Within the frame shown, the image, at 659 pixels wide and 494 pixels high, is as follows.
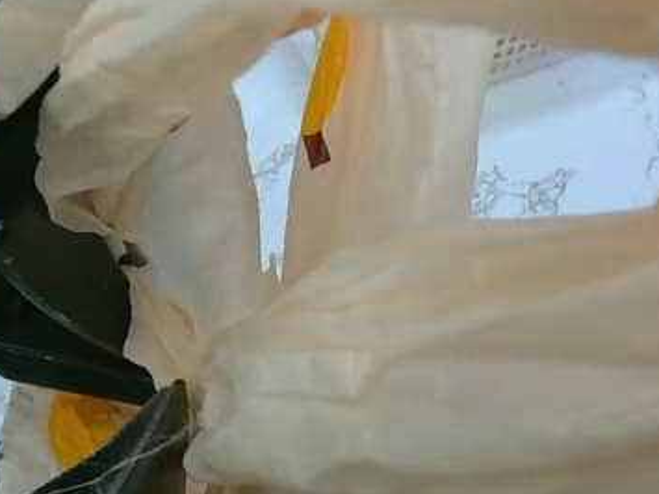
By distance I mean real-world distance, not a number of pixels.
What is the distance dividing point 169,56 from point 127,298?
6.9 cm

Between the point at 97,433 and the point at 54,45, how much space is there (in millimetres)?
135

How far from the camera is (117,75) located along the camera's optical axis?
0.336 feet

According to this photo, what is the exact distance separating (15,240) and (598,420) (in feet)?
0.295

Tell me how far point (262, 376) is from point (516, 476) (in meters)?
0.038

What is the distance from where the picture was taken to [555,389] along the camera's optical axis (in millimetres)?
81

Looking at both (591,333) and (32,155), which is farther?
(32,155)

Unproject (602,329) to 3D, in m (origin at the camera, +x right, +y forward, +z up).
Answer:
(0.030, 0.082, -0.009)

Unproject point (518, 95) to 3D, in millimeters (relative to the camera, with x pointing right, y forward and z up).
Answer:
(147, 595, 118)

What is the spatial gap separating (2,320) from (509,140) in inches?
18.06

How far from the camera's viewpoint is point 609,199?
0.501 m

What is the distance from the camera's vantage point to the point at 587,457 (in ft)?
0.257

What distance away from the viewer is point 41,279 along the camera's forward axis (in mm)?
127

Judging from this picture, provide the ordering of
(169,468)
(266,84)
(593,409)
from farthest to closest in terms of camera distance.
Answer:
(266,84) → (169,468) → (593,409)

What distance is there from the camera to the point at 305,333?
10.3 cm

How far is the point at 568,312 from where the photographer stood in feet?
0.276

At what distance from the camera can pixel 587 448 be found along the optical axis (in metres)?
0.078

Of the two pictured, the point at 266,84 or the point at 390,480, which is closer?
the point at 390,480

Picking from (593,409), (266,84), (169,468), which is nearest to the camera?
(593,409)

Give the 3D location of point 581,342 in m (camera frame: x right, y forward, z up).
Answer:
(0.028, 0.082, -0.011)

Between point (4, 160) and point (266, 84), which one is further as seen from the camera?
point (266, 84)

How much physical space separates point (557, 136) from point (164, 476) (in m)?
0.498

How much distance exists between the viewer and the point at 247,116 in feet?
2.057
